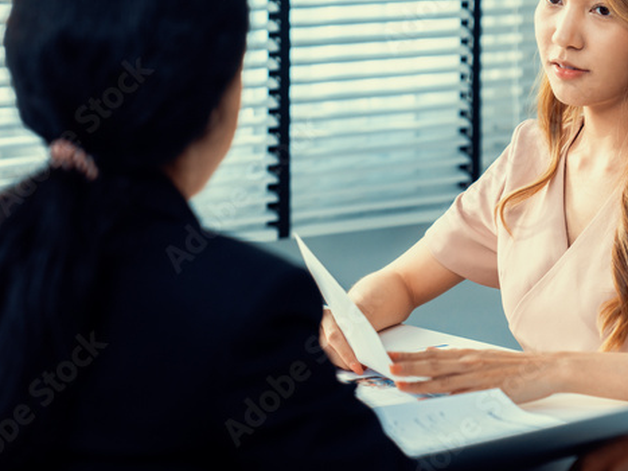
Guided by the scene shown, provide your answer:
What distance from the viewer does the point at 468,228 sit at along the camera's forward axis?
2.04 m

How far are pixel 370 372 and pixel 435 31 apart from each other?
1.66 m

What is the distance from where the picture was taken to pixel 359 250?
326 cm

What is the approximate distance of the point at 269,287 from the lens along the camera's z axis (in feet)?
3.06

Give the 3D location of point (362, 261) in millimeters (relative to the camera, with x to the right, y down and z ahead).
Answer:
(120, 65, 3260)

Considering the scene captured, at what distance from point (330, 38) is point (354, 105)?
0.57ft

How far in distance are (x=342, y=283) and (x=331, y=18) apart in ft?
2.13

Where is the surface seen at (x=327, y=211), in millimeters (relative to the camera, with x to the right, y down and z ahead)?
(32, -56, 3118)

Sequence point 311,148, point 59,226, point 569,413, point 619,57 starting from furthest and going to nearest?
point 311,148, point 619,57, point 569,413, point 59,226

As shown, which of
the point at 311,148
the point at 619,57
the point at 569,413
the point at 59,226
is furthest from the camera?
the point at 311,148

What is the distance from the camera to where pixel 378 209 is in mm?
3195

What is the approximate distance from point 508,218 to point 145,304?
1.11 meters

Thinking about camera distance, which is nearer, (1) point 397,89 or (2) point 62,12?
(2) point 62,12

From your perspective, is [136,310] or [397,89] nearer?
[136,310]

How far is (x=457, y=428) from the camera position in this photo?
52.8 inches

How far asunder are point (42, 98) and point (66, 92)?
2cm

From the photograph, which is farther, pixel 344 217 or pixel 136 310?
pixel 344 217

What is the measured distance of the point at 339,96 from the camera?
10.1ft

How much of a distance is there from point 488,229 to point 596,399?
515 millimetres

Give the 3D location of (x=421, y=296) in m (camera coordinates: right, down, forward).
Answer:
(0.17, 0.10, 2.05)

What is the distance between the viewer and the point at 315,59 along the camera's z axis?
3043 mm

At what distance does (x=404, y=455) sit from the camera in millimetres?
983

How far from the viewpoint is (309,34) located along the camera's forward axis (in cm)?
306
